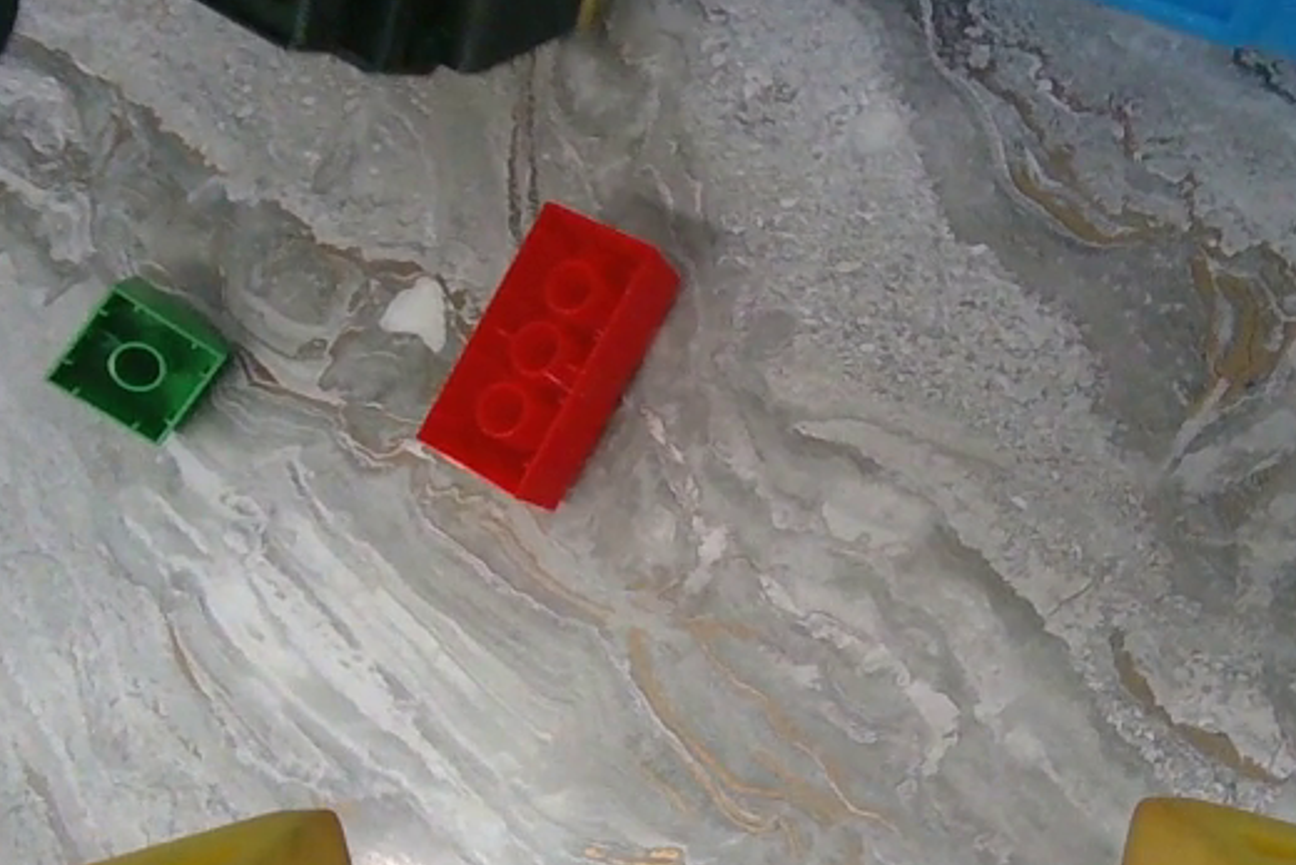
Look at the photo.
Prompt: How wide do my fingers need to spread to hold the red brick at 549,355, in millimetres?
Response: Probably around 37 mm.

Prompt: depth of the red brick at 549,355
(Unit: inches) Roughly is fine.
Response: Close to 9 in.

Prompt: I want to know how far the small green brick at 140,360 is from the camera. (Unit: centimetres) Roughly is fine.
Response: Approximately 26 cm.

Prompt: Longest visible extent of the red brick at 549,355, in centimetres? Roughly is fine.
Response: Maybe 6 cm.

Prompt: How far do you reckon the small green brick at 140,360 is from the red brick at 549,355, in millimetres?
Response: Roughly 123 mm.

